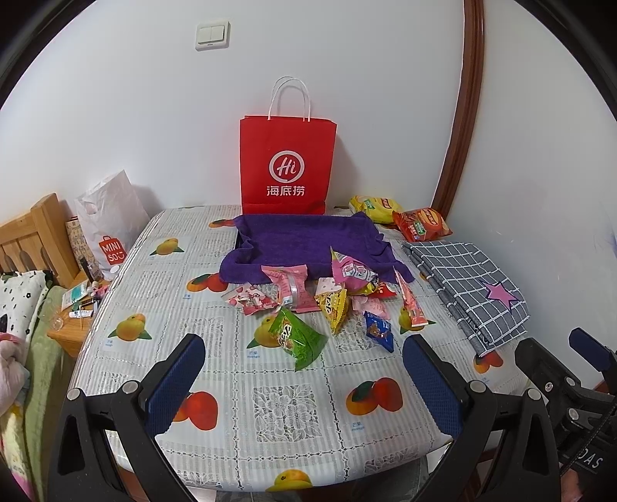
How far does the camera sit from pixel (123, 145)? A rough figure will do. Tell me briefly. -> Approximately 48 centimeters.
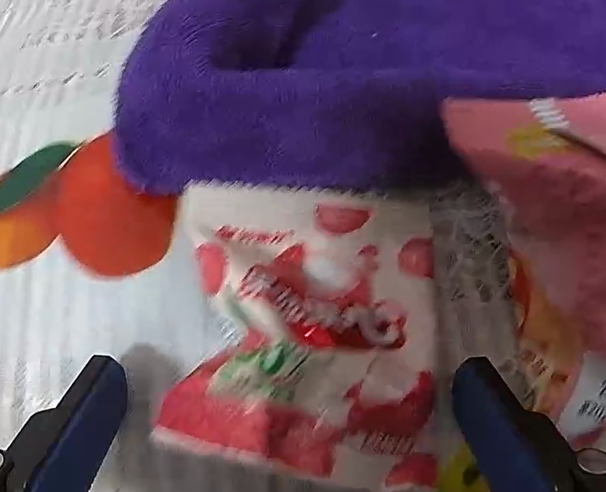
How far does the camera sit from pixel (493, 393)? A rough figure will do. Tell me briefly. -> Approximately 10 centimeters.
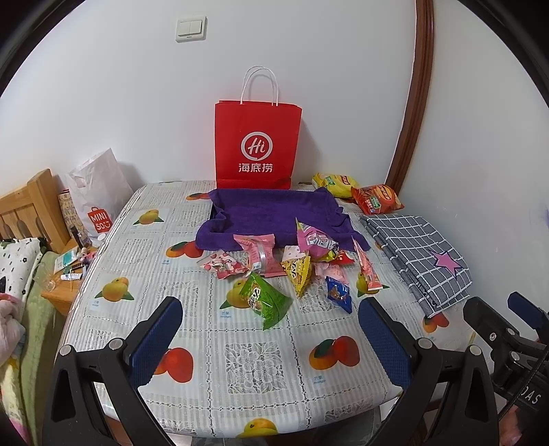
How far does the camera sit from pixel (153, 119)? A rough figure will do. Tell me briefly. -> Approximately 51 centimeters.
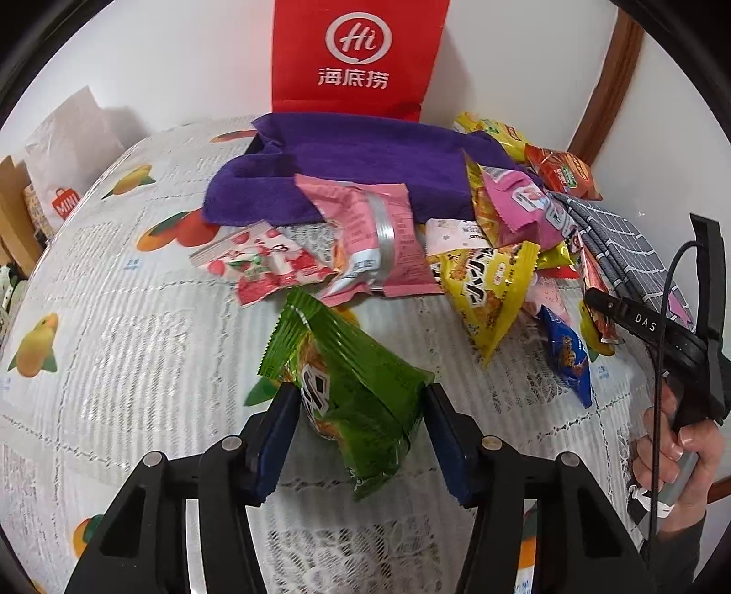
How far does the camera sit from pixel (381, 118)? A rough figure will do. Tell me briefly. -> Approximately 31 centimeters.
